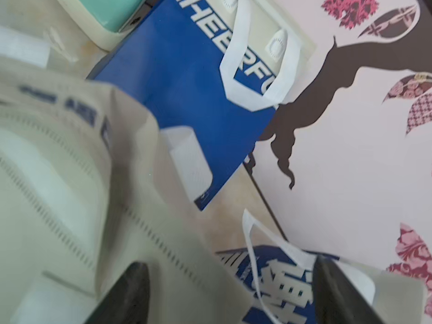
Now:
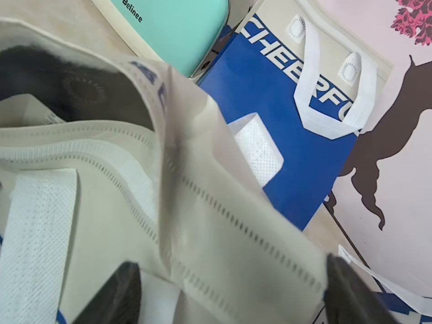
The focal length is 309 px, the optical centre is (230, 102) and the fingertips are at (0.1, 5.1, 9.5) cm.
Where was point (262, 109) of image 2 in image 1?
[187, 77]
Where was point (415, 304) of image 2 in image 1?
[299, 259]
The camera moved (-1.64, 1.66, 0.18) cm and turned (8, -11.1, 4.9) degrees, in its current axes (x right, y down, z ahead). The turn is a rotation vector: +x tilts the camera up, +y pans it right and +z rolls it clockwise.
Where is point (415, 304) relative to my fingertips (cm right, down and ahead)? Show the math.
Match in image 1: (299, 259)
Lens distortion: small, but non-square pixels can throw off triangulation
Depth ≈ 26.0 cm
Right of the camera ≈ 15.7 cm
Down from the camera ≈ 16.0 cm
Offset = (right, down, depth) - fingertips = (15.7, 16.0, 26.0) - (0.1, 5.1, 9.5) = (15.6, 10.9, 16.5) cm
Between the fingers? no
